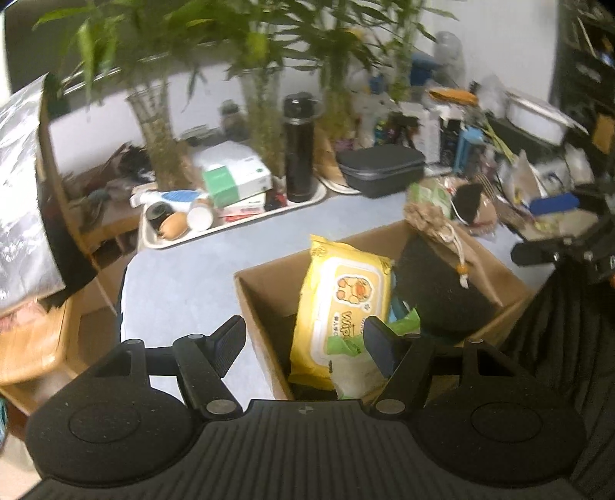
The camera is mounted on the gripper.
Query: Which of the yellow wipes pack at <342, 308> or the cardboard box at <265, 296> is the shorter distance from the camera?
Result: The yellow wipes pack.
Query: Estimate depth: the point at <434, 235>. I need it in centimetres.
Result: 25.3cm.
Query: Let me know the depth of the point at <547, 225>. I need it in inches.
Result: 21.5in.
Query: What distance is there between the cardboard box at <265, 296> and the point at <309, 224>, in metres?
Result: 0.314m.
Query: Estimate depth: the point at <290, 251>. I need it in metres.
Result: 0.529m.
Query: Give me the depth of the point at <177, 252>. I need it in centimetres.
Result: 53.0cm.
